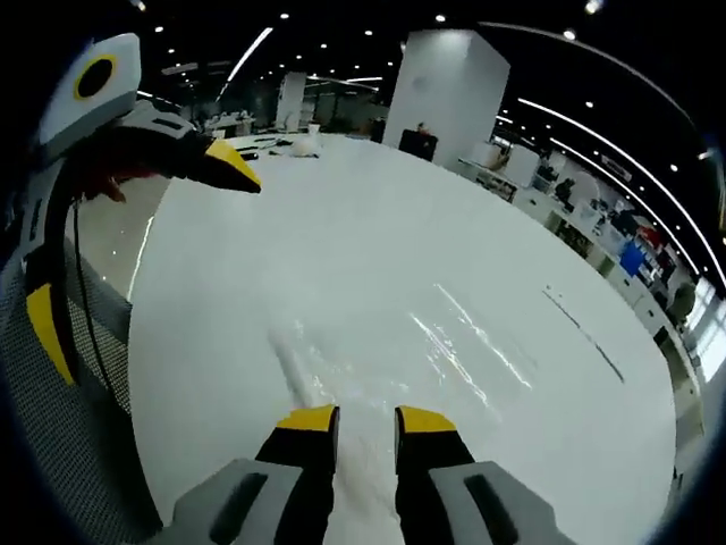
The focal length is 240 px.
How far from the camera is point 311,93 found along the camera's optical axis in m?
3.811

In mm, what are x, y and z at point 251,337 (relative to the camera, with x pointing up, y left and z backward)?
(-42, 98, -189)

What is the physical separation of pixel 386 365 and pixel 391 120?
2.936 metres

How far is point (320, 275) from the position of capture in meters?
0.268

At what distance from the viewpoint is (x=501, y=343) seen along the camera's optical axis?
23.9 cm

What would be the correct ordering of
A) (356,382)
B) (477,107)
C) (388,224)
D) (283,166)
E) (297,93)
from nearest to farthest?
(356,382) < (388,224) < (283,166) < (477,107) < (297,93)

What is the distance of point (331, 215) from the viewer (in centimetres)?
38.9

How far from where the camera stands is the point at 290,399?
15.8 centimetres

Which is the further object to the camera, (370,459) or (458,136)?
(458,136)

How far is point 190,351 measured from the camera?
16.2 centimetres

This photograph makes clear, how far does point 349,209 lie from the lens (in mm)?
420

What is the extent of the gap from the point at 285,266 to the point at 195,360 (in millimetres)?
149

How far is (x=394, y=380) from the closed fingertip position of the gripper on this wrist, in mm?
63

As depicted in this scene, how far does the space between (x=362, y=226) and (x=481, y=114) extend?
2697 mm

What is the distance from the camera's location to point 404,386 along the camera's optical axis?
0.184 metres

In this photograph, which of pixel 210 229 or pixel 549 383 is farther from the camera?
pixel 210 229

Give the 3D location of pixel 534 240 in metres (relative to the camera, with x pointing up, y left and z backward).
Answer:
(0.150, -0.510, -0.574)

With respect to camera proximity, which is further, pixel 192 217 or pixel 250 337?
pixel 192 217

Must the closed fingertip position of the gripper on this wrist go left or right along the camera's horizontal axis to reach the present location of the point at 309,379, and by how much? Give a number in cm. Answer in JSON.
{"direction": "left", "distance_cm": 5.4}

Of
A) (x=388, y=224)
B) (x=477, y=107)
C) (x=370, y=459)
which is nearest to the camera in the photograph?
(x=370, y=459)

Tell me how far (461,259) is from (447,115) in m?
2.325

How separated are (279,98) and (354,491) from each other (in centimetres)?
567.5

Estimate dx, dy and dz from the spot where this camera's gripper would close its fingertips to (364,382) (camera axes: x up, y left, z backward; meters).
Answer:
(-0.018, 0.011, -0.053)

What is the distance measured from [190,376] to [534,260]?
24.81 inches

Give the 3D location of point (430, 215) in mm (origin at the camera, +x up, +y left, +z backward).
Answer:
(161, -142, -483)

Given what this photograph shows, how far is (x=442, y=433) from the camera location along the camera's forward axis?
0.075 metres

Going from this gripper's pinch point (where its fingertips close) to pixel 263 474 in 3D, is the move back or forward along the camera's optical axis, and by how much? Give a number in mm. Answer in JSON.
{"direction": "back", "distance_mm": 78}
